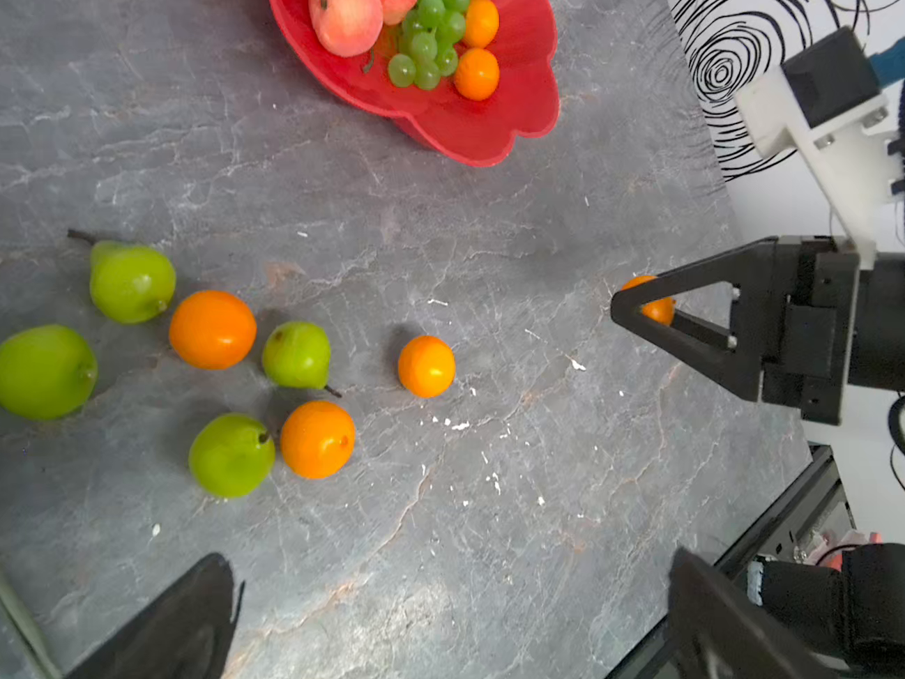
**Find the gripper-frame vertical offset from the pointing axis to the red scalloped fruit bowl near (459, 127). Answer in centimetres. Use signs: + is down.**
-4.4

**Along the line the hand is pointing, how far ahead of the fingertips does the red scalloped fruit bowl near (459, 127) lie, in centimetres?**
27.4

